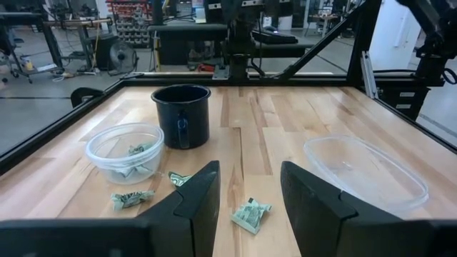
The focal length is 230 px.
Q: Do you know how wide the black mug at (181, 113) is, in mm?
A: 86 mm
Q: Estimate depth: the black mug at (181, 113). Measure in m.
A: 0.39 m
